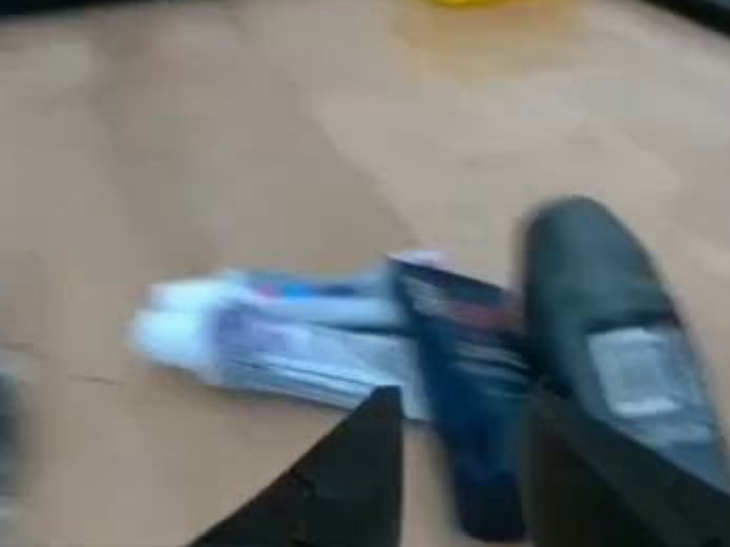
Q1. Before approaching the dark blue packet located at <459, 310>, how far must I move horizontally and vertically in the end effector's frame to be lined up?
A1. right: 1.2 centimetres, down: 2.5 centimetres

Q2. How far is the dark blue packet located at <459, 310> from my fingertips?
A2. 11.0 centimetres

